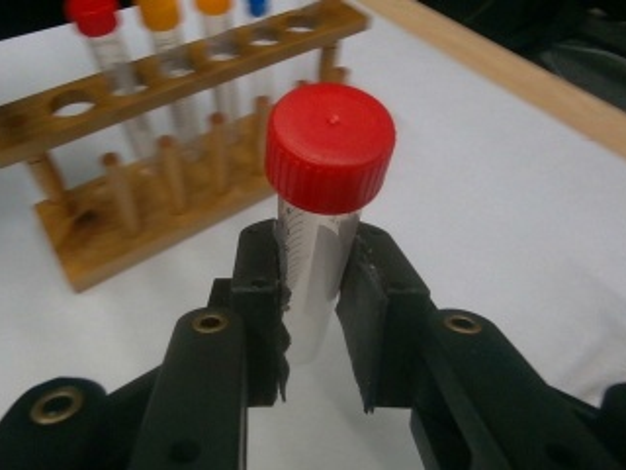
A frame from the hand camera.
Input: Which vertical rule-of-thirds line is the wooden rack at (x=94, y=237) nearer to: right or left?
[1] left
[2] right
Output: 1
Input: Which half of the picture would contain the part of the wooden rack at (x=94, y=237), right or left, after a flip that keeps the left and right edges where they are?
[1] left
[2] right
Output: 1
